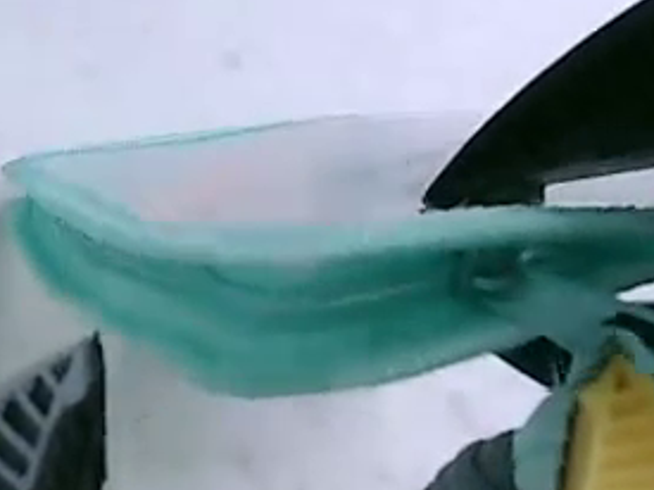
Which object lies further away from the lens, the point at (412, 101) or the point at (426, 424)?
The point at (412, 101).

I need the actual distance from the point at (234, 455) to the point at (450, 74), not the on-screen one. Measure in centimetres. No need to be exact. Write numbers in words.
Nineteen centimetres.

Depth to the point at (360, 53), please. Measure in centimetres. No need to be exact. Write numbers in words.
Forty centimetres.

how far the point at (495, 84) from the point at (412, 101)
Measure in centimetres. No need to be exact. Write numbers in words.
Four centimetres.

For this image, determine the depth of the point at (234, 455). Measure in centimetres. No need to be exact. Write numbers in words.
Twenty-eight centimetres.

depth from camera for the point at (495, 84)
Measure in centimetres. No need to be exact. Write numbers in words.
Forty-one centimetres.

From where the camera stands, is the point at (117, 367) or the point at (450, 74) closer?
The point at (117, 367).

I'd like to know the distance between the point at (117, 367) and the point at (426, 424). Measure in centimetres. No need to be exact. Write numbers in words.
Nine centimetres.

